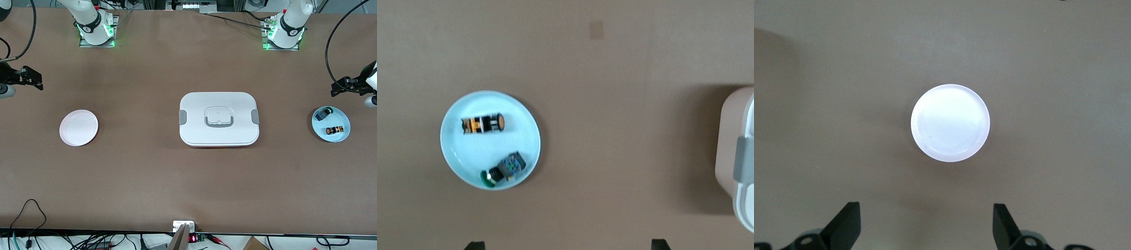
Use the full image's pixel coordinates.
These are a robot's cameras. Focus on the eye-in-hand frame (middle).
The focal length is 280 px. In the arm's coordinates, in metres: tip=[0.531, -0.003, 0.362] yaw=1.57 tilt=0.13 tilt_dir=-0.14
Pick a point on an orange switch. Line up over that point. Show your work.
Orange switch: pixel (483, 124)
Going straight down, the gripper lands at: (585, 131)
Offset right in the picture ~ -0.176 m
Offset up in the picture ~ 0.022 m
Picture right, in the arm's axes = (cos(yaw), sin(yaw)) = (cos(1.57), sin(1.57)) = (0.001, 1.000)
Picture up, in the arm's axes = (-sin(yaw), cos(yaw)) = (-1.000, 0.001)
Move = offset right * picture right + offset up * picture up = -0.176 * (0.001, 1.000) + 0.022 * (-1.000, 0.001) = (-0.022, -0.176) m
New position = tip + move = (0.531, -0.003) + (-0.022, -0.176) = (0.509, -0.179) m
Distance to move = sqrt((-0.022)**2 + (-0.176)**2) = 0.177 m
Lined up before the move (within 0.02 m)? 0.177 >= 0.02, so no
